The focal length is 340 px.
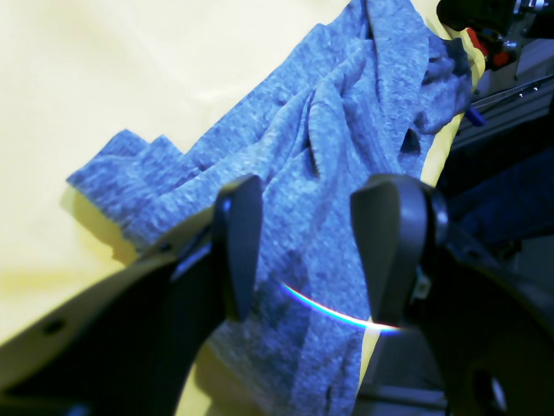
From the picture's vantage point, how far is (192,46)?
21.0 centimetres

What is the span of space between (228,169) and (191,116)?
49mm

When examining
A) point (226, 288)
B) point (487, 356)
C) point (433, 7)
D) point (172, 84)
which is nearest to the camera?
point (487, 356)

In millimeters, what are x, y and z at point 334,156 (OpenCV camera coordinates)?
(31, -28, 181)

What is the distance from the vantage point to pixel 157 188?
6.10 inches

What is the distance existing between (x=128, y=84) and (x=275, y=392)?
16.5 cm

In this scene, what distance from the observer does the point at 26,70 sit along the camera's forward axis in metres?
0.160

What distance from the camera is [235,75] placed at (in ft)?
0.726

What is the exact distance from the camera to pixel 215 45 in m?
0.220

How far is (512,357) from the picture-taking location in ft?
0.185

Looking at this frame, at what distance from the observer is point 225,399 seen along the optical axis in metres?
0.167

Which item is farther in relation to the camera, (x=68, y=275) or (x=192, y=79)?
(x=192, y=79)

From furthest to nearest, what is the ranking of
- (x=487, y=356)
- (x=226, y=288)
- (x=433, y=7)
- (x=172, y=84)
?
1. (x=433, y=7)
2. (x=172, y=84)
3. (x=226, y=288)
4. (x=487, y=356)

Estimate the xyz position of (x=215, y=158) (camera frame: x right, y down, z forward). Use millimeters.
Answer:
(-31, -25, 184)

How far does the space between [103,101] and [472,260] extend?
6.77 inches

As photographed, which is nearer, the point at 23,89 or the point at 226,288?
the point at 226,288

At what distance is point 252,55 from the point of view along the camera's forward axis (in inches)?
9.24

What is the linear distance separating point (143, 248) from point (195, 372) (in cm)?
6.3

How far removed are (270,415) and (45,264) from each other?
0.119 metres

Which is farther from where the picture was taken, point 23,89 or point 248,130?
point 248,130

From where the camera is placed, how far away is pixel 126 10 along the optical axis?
0.635 feet

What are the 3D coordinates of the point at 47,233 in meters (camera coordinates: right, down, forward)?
(-0.089, 0.010, 0.148)
